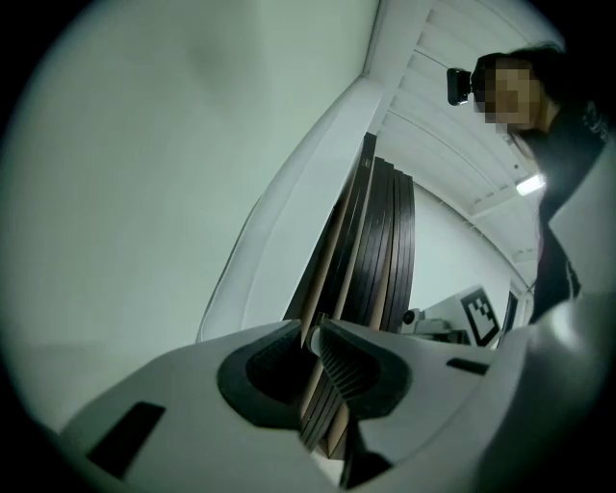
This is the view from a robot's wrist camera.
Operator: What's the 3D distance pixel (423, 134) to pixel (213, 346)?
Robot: 219.3 cm
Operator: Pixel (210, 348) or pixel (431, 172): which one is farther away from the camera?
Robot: pixel (431, 172)
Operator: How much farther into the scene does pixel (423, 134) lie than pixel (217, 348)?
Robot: 108.5 cm
